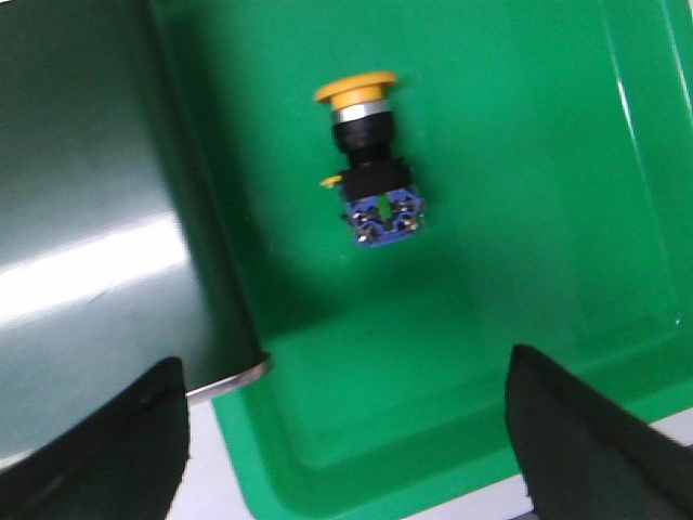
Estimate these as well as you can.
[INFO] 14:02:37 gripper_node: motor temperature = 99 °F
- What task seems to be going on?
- The gripper seems to be about to pick up the push-button switch from the tray.
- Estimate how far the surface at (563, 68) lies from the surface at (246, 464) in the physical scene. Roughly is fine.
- 25 centimeters.
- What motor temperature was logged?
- 99 °F
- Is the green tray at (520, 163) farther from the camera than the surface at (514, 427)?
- Yep.
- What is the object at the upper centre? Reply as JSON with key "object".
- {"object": "push-button switch"}
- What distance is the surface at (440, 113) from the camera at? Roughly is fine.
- 27 centimeters.
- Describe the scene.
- A push-button switch with an orange-yellow cap, a black body and a blue base lies in a green tray on a pale surface. A large, shiny grey metallic object covers the left side of the view. Two dark, blurry gripper fingers show at the bottom corners.
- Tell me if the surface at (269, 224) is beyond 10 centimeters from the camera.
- Yep.
